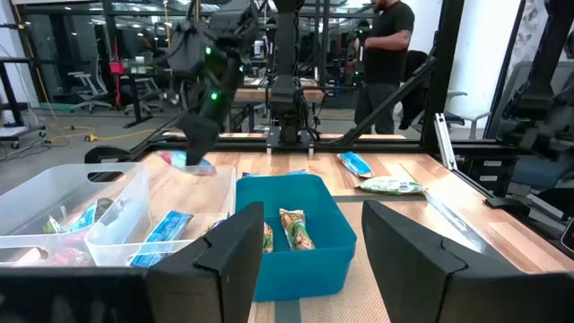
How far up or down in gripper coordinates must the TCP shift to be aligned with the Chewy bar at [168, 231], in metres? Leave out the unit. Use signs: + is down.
0.154
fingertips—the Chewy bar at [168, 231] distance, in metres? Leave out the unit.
0.319
